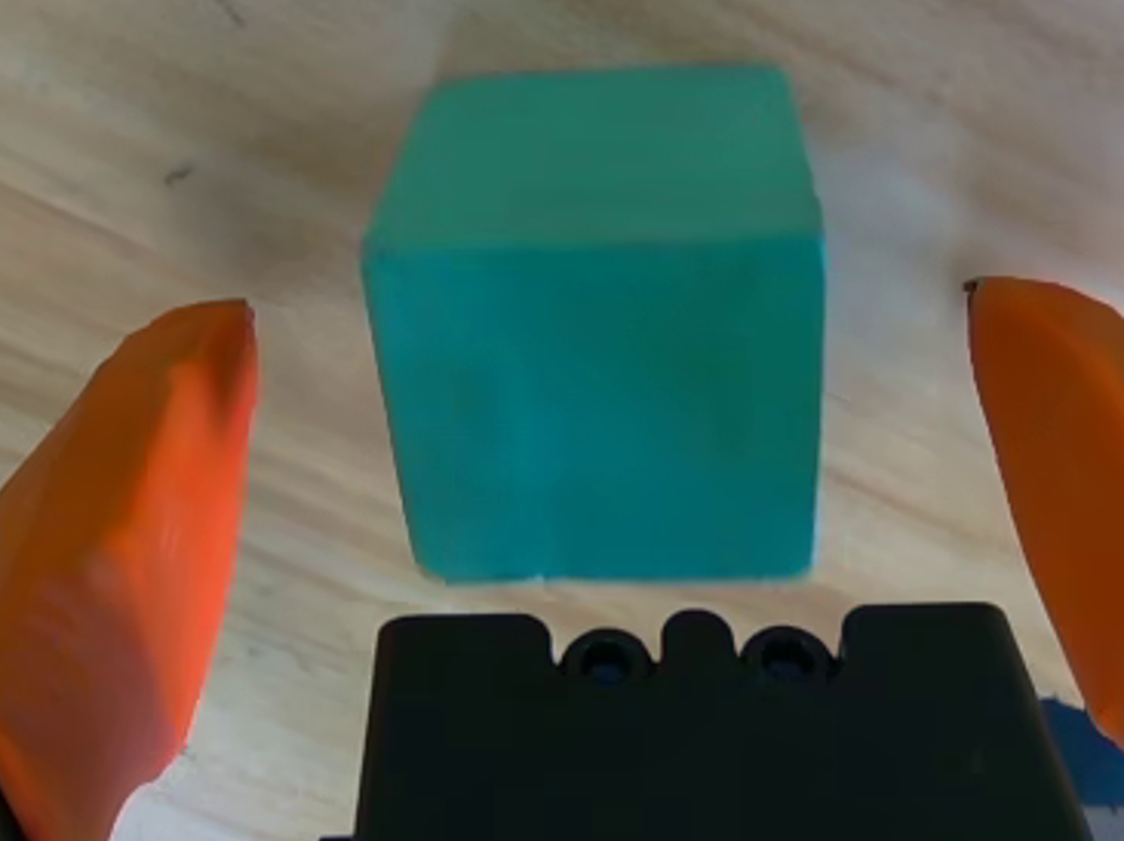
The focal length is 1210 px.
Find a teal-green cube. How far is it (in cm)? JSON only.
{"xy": [594, 244], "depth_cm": 10.5}
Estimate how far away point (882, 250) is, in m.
0.15
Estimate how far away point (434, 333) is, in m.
0.11
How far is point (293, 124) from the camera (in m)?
0.14
